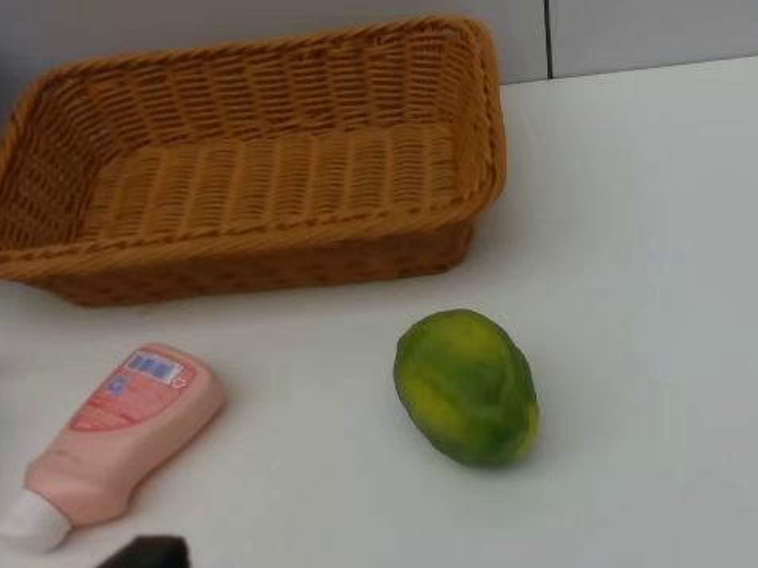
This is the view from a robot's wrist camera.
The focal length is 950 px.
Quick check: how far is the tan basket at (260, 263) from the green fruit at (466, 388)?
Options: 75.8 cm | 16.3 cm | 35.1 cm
16.3 cm

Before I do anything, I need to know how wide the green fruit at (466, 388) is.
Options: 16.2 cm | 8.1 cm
8.1 cm

